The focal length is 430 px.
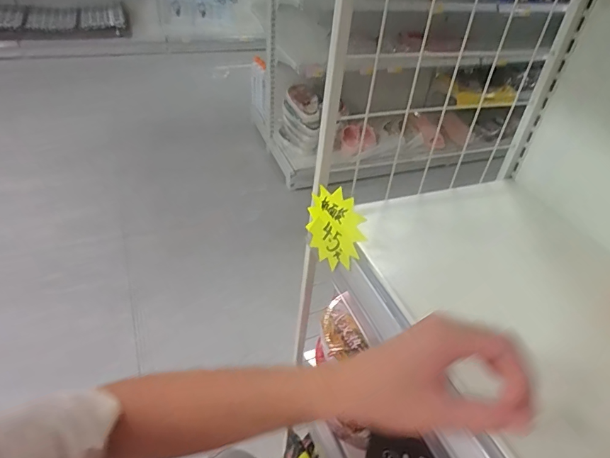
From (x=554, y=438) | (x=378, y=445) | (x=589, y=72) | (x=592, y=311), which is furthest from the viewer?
(x=378, y=445)

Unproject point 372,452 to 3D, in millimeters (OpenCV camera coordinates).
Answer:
(92, 301, 570)

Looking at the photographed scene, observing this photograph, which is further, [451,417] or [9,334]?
[9,334]

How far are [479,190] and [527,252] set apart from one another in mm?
118

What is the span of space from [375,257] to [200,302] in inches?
52.85

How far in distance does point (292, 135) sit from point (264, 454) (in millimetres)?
1446

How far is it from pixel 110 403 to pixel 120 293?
1355 mm

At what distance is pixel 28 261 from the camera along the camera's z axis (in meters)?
1.638

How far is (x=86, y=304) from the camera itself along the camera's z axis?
159.5 cm

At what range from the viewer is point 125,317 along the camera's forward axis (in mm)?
1605

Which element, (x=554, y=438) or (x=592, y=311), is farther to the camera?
(x=592, y=311)

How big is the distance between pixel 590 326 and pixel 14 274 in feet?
5.808

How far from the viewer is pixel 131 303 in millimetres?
1605

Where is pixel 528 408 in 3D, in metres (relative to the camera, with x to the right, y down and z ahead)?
(0.140, 0.112, 0.257)

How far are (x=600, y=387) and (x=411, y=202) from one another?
0.931 feet

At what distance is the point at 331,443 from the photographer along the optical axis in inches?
34.03

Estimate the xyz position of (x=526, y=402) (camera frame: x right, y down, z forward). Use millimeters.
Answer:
(137, 107, 254)

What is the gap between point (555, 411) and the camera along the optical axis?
33.3 cm

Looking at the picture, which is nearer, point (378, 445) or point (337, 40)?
point (337, 40)

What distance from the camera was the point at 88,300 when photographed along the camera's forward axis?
5.225 feet

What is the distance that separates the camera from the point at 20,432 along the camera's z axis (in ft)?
0.960

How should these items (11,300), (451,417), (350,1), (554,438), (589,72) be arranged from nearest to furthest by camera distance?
(451,417) → (554,438) → (350,1) → (589,72) → (11,300)

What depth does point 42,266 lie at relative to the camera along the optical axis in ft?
5.166
